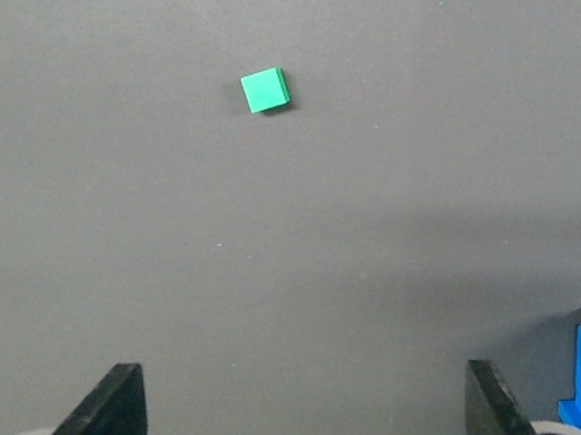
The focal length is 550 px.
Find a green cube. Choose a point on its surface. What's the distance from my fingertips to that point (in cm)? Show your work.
Where the fingertips would meet: at (307, 397), depth ≈ 16.4 cm
Green cube: at (267, 91), depth ≈ 52.8 cm
Ahead = object depth − fingertip depth = 52.8 − 16.4 = 36.4 cm
Right of the fingertips ≈ -6.1 cm
Down from the fingertips ≈ -15.7 cm
Straight-line distance = √(ahead² + right² + down²) = √(36.4² + (-6.1)² + (-15.7)²) = 40.1 cm
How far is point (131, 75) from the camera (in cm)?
56.0
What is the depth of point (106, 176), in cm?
58.3
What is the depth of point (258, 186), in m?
0.581
